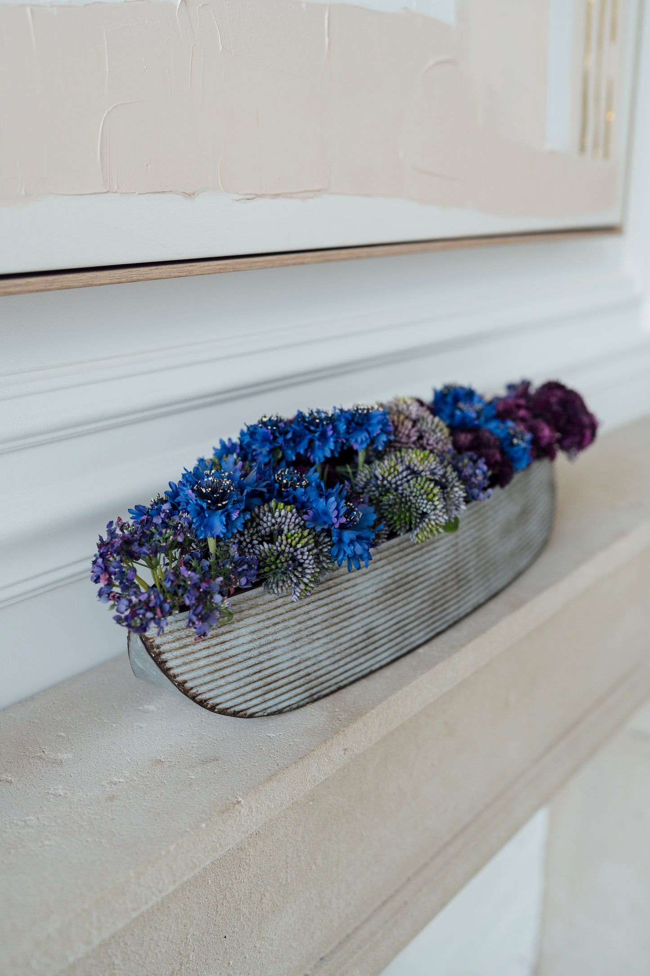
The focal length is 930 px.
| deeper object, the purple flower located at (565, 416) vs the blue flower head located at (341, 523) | the purple flower |
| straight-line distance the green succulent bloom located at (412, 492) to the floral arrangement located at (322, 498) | 7.4 centimeters |
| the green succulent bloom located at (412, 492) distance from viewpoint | 59.5 centimeters |
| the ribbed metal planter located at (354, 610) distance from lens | 58.0 centimeters |
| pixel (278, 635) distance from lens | 54.3 centimeters |
